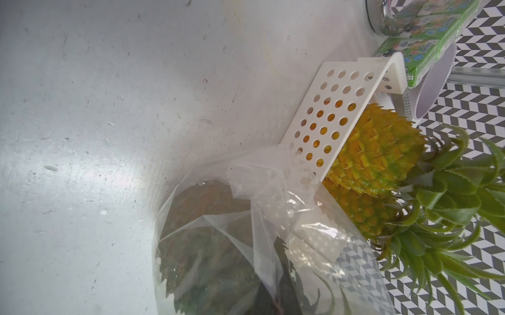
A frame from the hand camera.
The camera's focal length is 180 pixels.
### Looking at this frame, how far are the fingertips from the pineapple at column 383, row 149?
Something like 157 mm.

